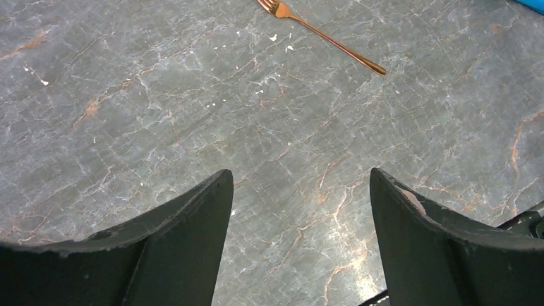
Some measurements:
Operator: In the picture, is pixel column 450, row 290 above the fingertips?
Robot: no
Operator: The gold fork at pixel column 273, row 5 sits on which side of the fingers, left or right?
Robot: left
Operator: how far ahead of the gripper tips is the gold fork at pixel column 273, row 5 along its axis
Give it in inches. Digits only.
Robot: 12.5
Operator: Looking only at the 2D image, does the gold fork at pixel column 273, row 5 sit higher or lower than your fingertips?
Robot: higher
